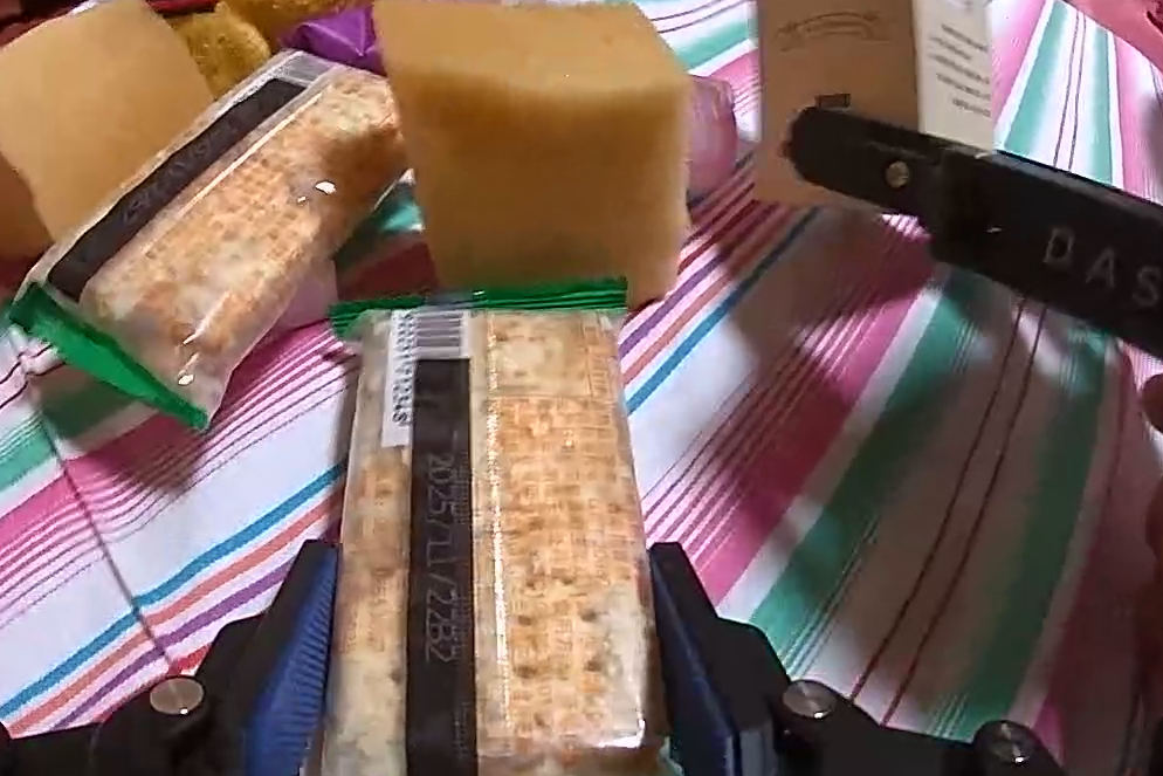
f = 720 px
the tan sponge block seen at (x=541, y=118) - width ... 5.3cm.
distance from camera to the cracker packet seen at (x=495, y=678) ... 9.5cm.
the tan sponge block seen at (x=541, y=118) to the cracker packet seen at (x=495, y=678) straight line ... 9.0cm.
the tan sponge block seen at (x=541, y=118) depth (from camera) ... 11.8cm.
